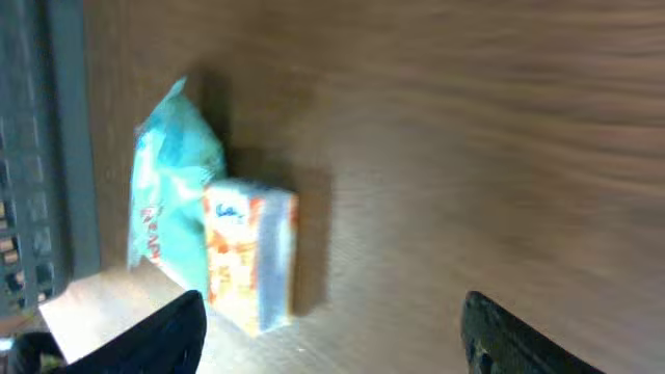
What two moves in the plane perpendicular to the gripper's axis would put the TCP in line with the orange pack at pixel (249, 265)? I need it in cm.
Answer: The gripper should go 4.0 centimeters to the left and 3.4 centimeters down.
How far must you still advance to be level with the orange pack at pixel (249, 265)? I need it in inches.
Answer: About 2.5 inches along the axis.
